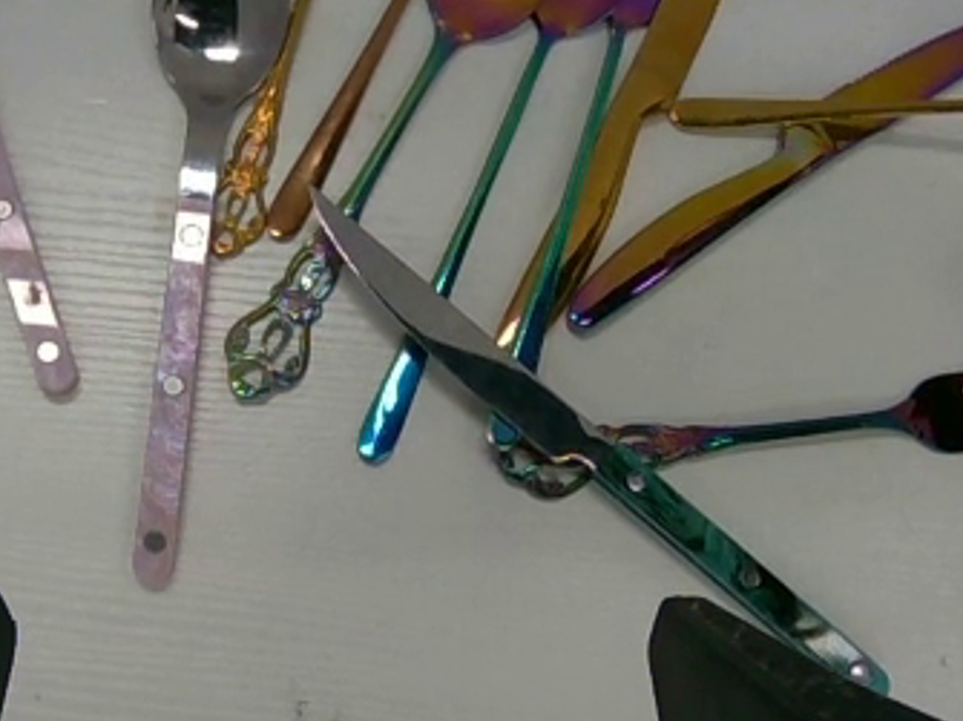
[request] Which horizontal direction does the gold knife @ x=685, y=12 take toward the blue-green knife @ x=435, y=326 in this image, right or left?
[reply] Left
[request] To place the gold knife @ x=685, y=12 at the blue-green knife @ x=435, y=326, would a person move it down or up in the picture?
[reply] Down
